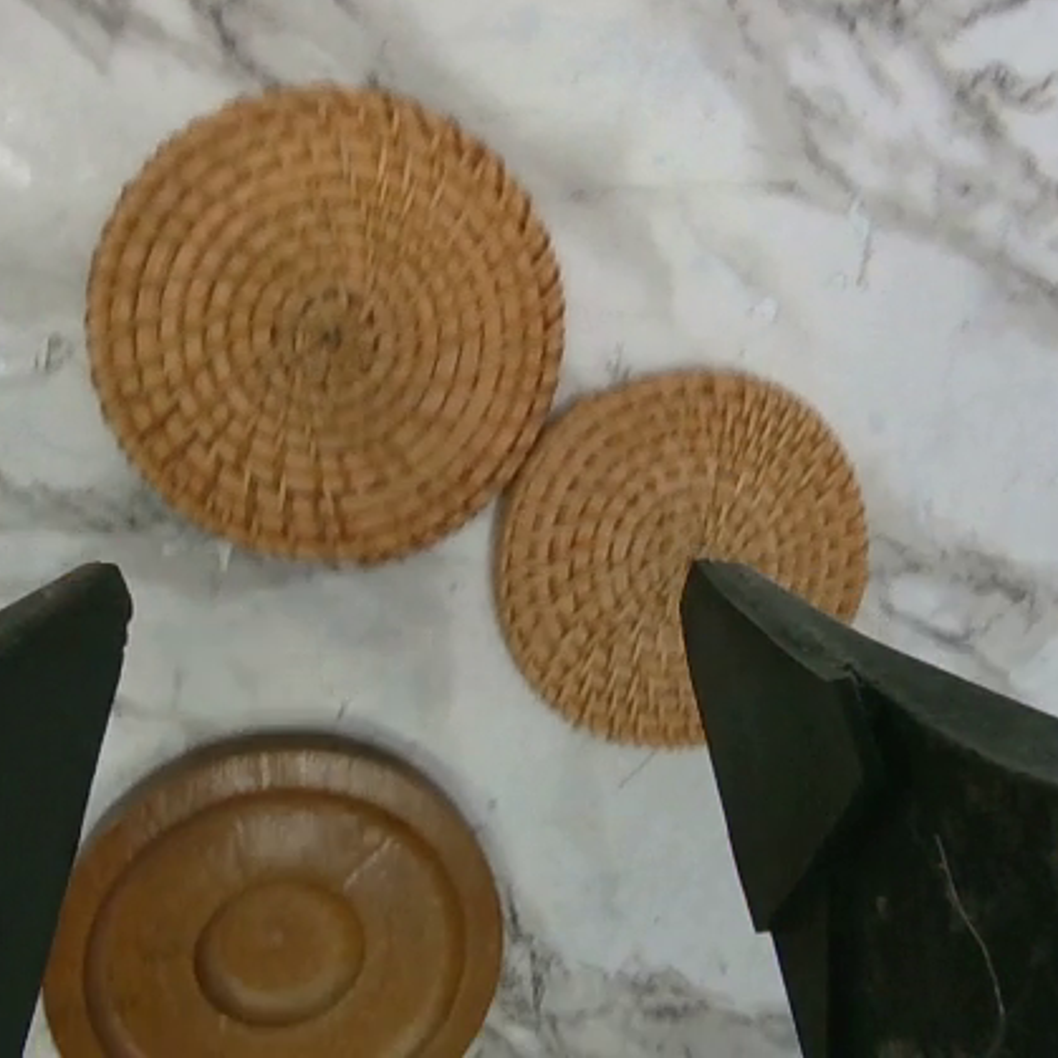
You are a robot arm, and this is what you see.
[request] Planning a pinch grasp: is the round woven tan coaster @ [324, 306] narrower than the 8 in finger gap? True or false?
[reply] true
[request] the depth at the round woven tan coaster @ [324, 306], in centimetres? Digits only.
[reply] 22.3
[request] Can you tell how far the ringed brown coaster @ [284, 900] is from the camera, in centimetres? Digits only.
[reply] 24.0
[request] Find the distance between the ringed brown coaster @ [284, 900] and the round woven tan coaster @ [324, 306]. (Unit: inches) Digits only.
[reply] 5.6
